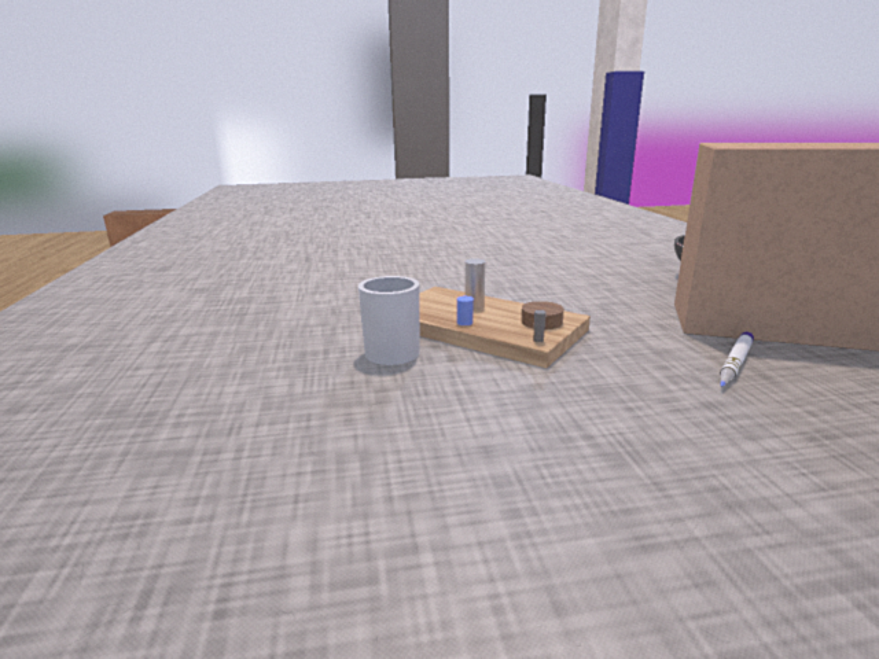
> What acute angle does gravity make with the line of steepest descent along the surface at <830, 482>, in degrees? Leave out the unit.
90
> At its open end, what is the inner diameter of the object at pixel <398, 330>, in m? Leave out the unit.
0.03
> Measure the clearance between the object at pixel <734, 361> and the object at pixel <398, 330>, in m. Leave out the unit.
0.18
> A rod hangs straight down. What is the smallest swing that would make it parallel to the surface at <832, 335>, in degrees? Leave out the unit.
0
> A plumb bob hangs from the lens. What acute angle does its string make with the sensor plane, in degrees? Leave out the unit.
22
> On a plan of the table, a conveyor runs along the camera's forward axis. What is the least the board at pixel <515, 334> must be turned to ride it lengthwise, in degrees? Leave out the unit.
55
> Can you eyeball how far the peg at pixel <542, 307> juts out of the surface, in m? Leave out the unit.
0.01
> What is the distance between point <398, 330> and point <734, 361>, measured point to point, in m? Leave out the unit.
0.20
